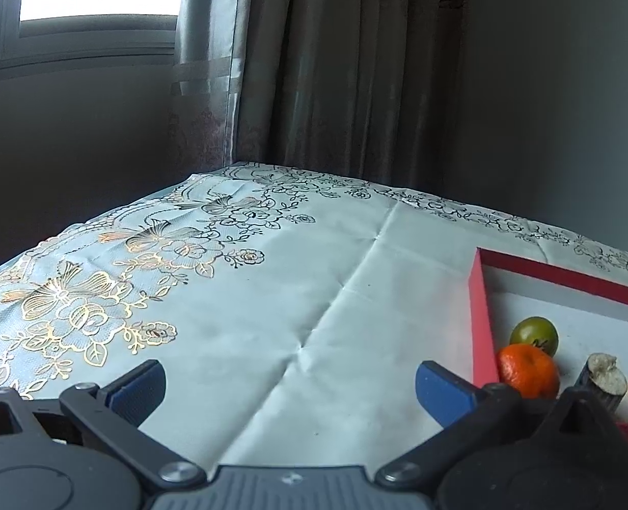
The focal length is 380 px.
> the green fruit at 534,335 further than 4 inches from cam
Yep.
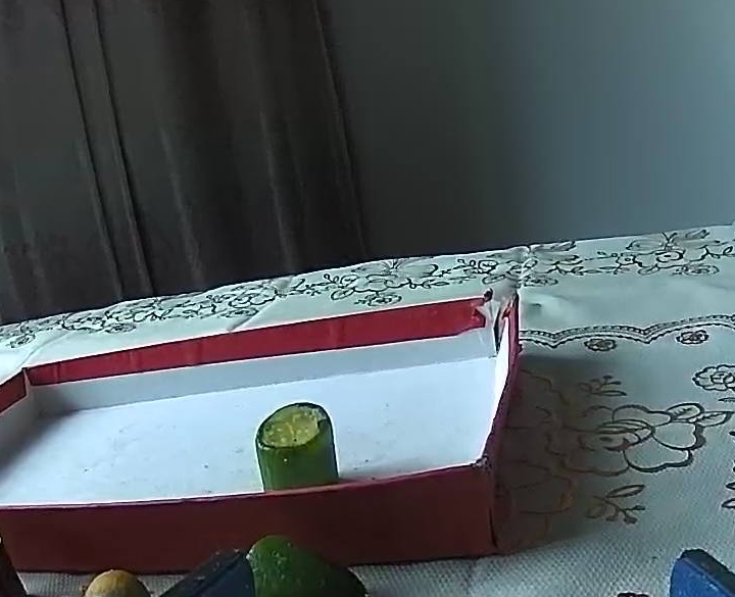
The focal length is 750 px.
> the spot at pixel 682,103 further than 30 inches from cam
Yep.
